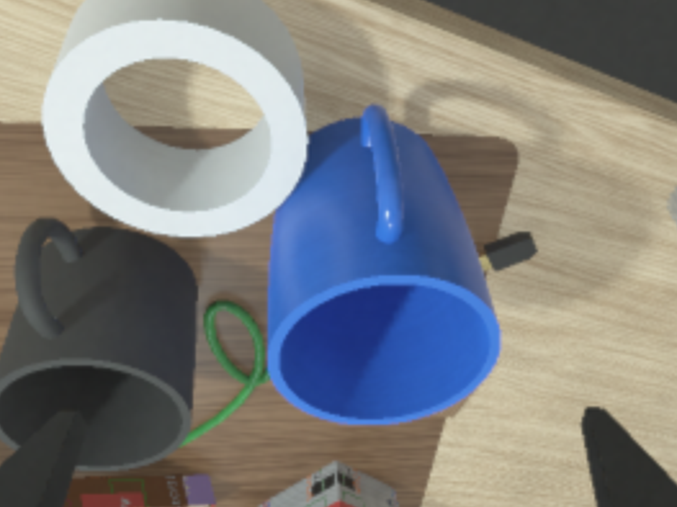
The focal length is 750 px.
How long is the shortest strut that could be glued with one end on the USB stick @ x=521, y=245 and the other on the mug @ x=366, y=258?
41mm
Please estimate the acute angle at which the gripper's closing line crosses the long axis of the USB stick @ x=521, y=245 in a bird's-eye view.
23 degrees
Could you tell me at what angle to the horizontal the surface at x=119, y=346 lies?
90 degrees
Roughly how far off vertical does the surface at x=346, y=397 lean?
0 degrees
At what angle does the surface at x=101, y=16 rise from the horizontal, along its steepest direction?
90 degrees
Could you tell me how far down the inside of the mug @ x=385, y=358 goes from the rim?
117mm
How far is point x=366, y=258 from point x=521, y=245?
169mm
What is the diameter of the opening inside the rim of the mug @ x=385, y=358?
90mm
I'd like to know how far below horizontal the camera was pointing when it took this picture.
47 degrees
